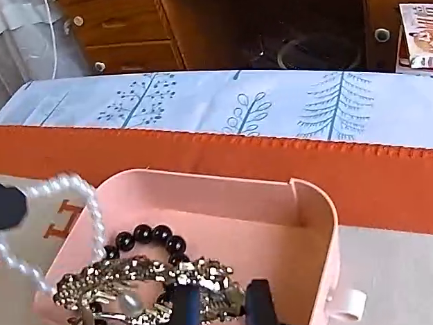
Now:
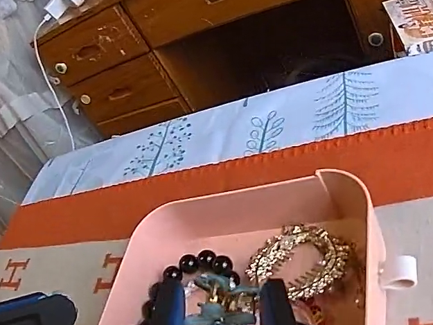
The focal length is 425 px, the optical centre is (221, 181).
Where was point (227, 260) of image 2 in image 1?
[182, 241]
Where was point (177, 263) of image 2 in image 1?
[131, 230]
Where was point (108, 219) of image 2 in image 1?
[73, 164]
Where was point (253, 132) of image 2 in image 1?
[236, 109]
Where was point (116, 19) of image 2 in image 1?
out of view
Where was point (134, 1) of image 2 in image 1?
out of view
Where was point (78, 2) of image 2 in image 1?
out of view
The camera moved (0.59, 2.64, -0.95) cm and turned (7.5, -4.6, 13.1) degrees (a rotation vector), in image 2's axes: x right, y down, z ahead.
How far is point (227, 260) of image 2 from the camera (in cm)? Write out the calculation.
In image 1: (182, 241)
Lens distortion: small
Without the rotation = (182, 241) rotated by (-7.5, 4.6, -13.1) degrees = (237, 302)
Parallax in y = 302 - 260 = 42 px
Pixels from centre = 302 - 181 = 121 px
Depth = (focal length * move down - pixels from centre * move ahead) / parallax = (425 * 2.64 - 121 * (-0.95)) / 42 = (1122 - (-114.95)) / 42 = 1236.95 / 42 = 29.5 cm
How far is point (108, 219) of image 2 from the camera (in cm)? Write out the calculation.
In image 1: (73, 164)
Lens distortion: too large to triangulate
Depth ~ 42.6 cm
